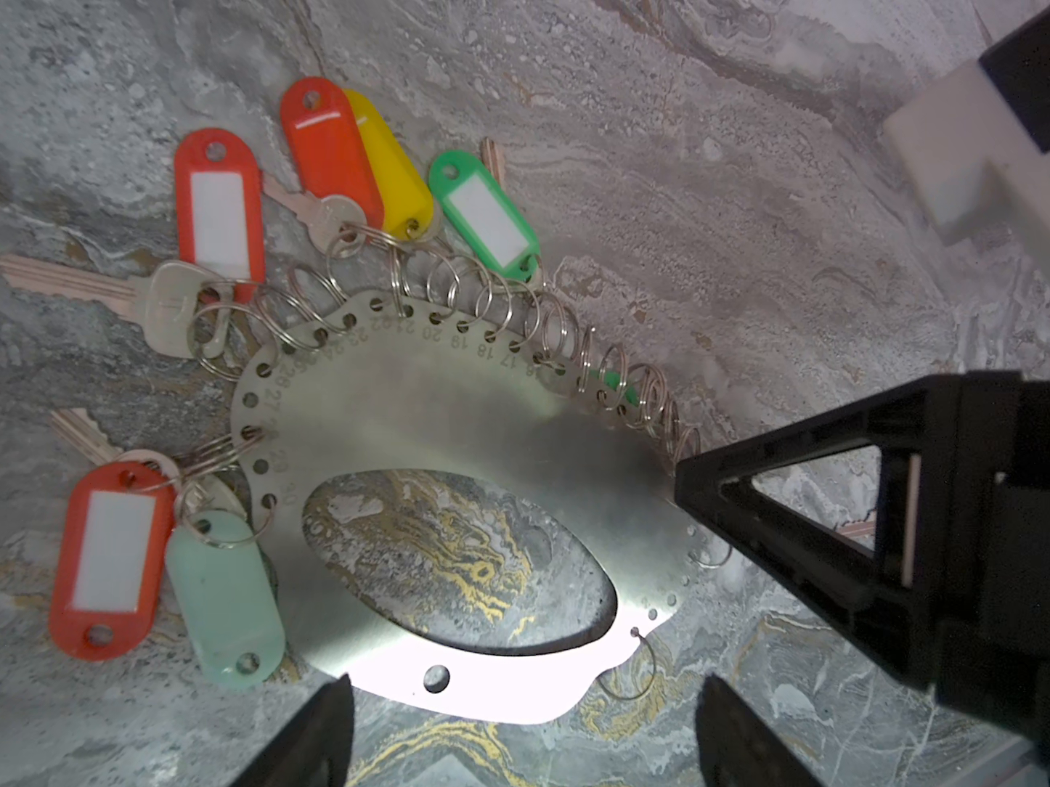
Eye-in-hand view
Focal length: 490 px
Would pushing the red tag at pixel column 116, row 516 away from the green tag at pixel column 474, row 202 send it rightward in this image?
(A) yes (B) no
B
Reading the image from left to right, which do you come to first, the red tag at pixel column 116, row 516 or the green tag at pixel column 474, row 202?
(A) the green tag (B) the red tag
B
